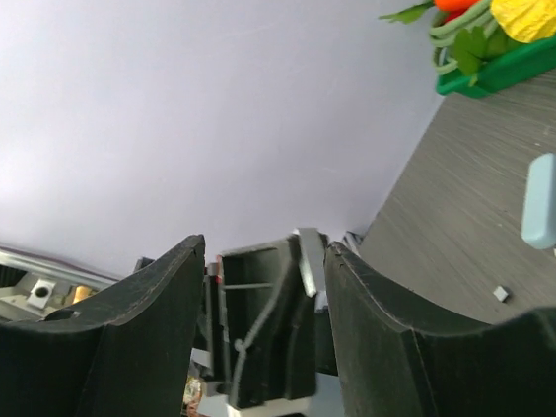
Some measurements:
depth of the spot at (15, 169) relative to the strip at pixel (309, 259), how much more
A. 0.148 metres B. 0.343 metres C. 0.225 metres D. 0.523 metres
D
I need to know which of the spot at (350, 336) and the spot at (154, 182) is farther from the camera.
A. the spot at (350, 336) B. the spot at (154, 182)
B
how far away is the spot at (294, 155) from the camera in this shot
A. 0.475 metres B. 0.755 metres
B
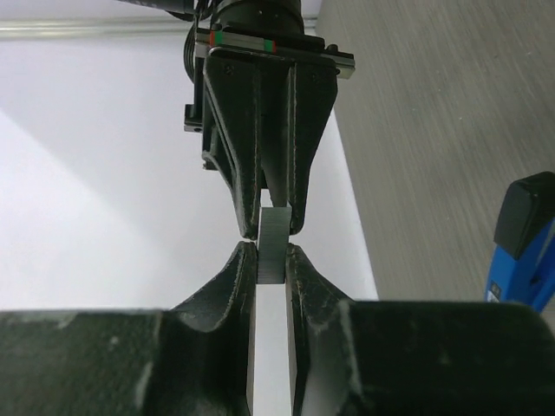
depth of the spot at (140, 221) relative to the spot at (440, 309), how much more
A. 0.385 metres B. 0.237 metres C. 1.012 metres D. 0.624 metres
D
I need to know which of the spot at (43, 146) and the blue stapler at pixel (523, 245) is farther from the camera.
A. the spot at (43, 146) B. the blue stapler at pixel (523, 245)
A
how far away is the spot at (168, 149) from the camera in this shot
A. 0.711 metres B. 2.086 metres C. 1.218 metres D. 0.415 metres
A
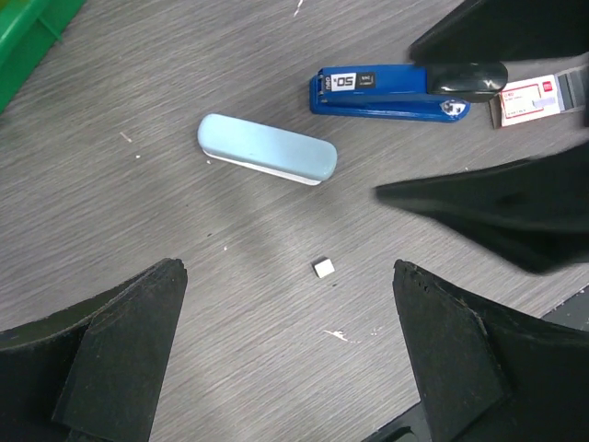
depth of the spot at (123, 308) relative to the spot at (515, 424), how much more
0.023 metres
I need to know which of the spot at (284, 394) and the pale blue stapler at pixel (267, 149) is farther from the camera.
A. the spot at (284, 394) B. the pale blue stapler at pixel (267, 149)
A
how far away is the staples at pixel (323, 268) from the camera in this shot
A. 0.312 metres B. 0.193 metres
A
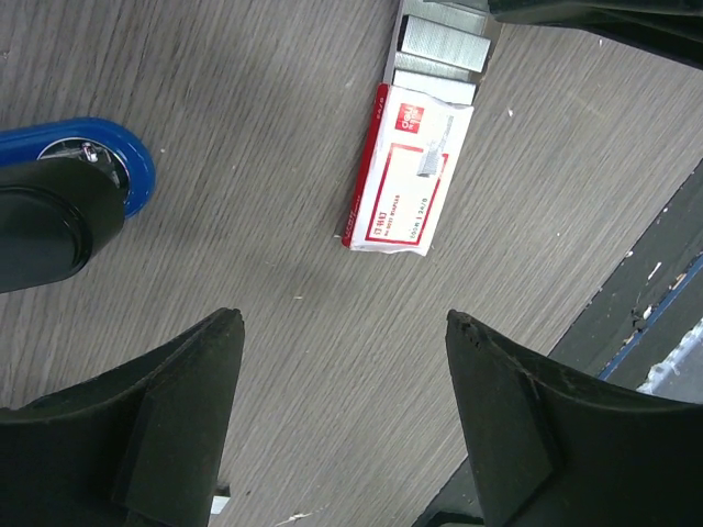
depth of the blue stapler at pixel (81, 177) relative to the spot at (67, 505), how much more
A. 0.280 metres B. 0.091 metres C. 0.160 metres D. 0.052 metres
D
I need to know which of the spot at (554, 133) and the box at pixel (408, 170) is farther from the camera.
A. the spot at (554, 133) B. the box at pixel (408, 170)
A
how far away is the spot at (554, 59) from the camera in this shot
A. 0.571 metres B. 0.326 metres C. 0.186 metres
C
